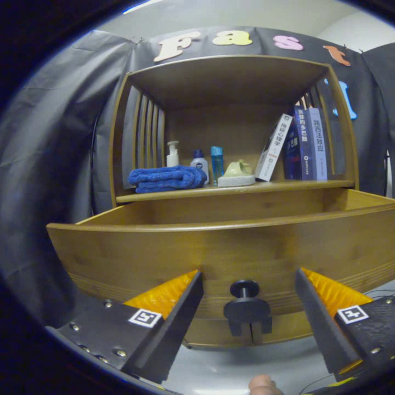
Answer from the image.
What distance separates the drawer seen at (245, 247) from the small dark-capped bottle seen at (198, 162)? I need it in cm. 51.5cm
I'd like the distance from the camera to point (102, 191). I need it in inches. 29.7in
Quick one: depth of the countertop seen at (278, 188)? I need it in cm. 31.7cm
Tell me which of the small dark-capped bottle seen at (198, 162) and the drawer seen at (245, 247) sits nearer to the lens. The drawer
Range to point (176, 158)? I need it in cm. 64.3cm
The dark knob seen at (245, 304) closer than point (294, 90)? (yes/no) Yes
